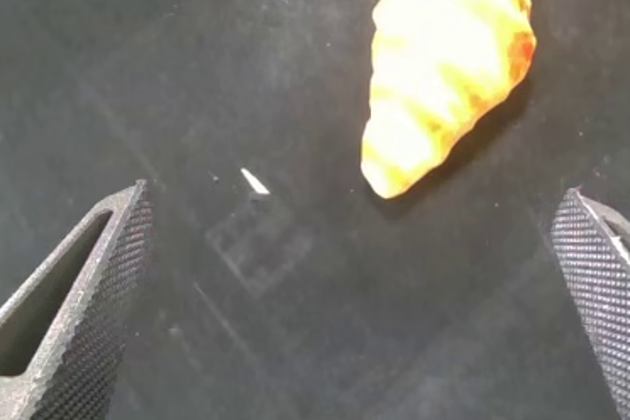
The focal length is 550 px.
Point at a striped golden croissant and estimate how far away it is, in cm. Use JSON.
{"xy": [454, 41], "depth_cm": 26.4}
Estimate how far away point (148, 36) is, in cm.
36.1
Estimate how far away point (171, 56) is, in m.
0.35
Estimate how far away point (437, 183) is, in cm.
29.4
